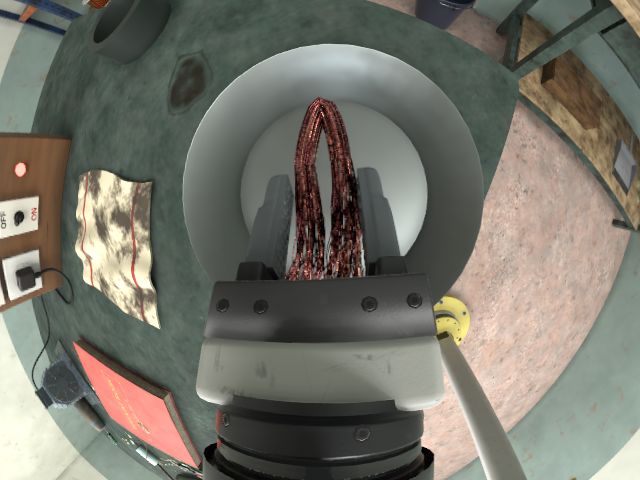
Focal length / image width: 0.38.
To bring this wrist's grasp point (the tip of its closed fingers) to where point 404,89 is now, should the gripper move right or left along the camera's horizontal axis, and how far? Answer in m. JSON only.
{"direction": "right", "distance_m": 0.060}

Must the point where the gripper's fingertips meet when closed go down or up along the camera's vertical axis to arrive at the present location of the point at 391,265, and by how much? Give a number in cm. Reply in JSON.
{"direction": "down", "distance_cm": 3.9}

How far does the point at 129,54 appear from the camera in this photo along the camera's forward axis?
184mm

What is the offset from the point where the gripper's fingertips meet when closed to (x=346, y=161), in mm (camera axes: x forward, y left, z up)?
(-4, -12, 11)

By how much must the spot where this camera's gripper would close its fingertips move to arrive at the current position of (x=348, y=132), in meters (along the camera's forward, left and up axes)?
(0.067, -0.022, 0.061)

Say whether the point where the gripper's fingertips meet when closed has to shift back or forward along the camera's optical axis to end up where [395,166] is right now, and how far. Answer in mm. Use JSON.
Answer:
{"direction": "forward", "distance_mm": 68}

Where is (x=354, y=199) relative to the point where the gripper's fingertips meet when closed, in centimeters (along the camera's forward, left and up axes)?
(-0.2, -1.6, -0.9)

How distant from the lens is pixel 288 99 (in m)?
0.182

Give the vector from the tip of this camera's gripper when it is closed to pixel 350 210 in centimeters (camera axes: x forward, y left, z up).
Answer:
(0.0, -1.4, -1.5)

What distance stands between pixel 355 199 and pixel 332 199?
0.013 meters

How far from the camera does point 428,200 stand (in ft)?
0.639

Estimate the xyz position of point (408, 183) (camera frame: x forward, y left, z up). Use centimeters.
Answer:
(19.6, -7.5, 4.8)

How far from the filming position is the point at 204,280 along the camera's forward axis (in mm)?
242

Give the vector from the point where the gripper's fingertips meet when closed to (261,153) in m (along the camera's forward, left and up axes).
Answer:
(0.080, 0.054, 0.047)

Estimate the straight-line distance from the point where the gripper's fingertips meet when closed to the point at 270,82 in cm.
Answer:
10.5

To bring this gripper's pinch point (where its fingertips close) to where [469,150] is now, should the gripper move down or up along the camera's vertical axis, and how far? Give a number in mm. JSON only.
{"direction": "up", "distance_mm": 31}

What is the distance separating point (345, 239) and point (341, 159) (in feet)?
0.134

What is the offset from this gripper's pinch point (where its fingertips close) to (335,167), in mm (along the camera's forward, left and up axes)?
(-6, -6, 6)

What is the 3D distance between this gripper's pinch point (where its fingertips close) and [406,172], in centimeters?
10.2

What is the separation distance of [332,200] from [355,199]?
0.52 inches
